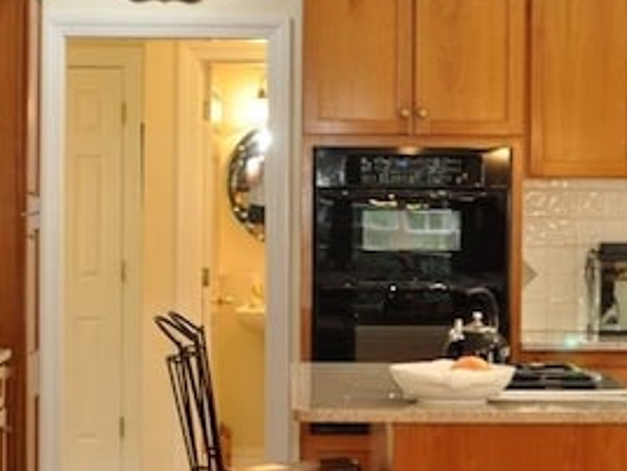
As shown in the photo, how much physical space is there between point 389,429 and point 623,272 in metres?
2.68

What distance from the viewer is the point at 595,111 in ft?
18.8

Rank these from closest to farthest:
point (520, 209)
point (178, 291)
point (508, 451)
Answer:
point (508, 451)
point (520, 209)
point (178, 291)

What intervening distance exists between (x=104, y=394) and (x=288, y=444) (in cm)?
179

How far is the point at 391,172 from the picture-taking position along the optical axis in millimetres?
5642

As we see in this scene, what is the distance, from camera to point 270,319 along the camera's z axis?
239 inches

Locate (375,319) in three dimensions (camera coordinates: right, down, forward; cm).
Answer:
(24, 33, 562)

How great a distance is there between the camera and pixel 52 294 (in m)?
6.09

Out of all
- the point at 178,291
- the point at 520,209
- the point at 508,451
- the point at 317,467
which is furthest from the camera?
the point at 178,291

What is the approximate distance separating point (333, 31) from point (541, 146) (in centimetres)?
94

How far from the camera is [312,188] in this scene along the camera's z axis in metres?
5.64

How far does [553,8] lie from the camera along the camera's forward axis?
573 cm

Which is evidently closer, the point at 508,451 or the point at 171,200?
the point at 508,451

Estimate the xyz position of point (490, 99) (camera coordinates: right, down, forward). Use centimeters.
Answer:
(69, -53, 568)

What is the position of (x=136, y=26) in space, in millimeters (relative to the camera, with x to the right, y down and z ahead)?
(-726, -860, 6083)

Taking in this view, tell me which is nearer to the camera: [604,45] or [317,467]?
[317,467]

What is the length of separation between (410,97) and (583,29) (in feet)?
2.46

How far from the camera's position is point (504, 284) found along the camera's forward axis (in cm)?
561

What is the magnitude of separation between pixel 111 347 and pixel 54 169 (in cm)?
165

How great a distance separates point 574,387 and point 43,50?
313cm

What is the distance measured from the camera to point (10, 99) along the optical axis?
578 cm

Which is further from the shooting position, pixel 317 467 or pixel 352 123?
pixel 352 123

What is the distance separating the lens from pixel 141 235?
24.4ft
